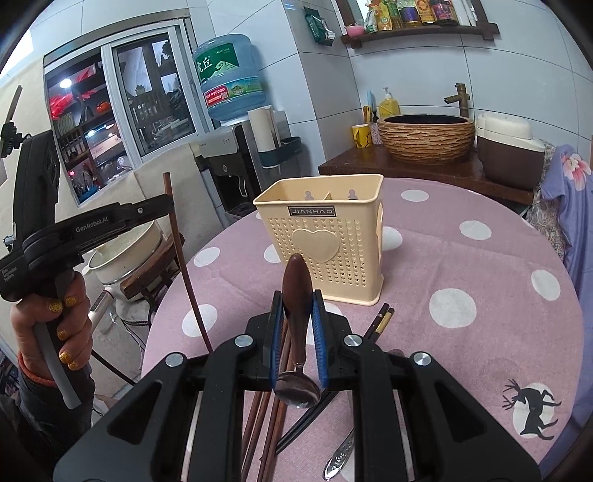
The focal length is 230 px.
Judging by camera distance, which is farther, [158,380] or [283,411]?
[283,411]

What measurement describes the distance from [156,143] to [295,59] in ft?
2.402

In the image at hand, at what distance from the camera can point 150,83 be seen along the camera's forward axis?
76.7cm

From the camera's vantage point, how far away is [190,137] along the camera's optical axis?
0.944 metres

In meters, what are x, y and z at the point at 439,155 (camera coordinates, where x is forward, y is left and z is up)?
(0.579, -0.444, 0.263)

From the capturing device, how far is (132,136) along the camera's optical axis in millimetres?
731

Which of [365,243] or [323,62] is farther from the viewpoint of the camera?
[323,62]

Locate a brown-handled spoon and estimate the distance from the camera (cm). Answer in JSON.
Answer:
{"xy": [297, 319], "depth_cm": 11.5}

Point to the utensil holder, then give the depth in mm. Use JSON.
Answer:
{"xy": [326, 237], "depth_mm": 244}

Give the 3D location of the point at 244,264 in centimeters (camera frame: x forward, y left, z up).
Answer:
(43.2, 10.3, -4.9)

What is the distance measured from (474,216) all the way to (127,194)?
1177 millimetres

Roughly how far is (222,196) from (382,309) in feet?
3.199

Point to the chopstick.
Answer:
[180,252]

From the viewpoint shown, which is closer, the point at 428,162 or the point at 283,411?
the point at 283,411

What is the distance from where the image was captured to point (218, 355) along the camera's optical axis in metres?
0.066

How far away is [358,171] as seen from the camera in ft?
2.487

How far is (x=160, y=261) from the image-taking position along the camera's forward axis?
0.520 meters

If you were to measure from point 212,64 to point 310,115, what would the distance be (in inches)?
18.20

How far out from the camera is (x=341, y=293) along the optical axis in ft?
0.970

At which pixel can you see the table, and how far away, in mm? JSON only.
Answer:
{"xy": [482, 267], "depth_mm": 264}

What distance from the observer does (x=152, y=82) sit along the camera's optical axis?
0.773m
